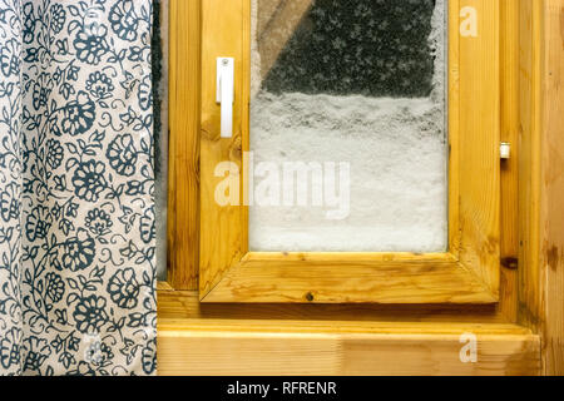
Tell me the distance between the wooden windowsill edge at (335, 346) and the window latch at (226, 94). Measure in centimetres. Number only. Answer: 49.8
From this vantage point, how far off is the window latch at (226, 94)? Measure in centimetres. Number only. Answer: 111.5
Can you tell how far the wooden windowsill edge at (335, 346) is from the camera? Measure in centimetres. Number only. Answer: 111.7
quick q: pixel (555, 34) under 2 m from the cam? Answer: Yes
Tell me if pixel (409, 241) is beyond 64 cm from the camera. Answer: Yes
